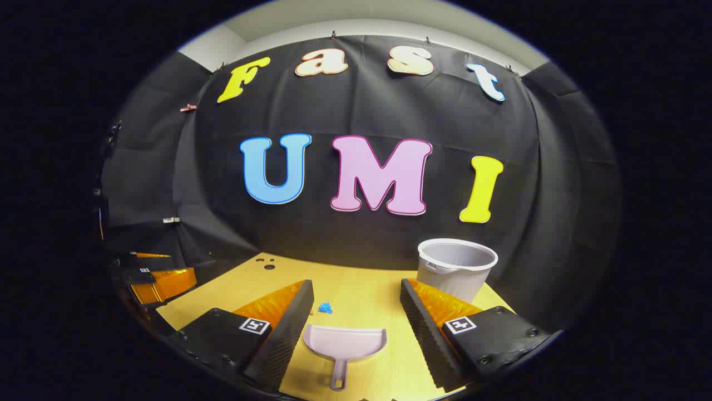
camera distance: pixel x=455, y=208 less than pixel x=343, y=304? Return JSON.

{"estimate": false}

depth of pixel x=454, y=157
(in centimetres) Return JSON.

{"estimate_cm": 62.6}

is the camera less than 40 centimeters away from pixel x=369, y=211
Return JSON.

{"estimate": false}

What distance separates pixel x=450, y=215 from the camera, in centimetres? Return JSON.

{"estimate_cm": 67.5}

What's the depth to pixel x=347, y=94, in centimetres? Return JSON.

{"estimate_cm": 59.0}

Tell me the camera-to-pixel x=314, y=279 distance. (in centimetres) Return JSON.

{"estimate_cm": 64.2}

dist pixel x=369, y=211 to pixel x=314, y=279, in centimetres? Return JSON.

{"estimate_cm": 38.1}

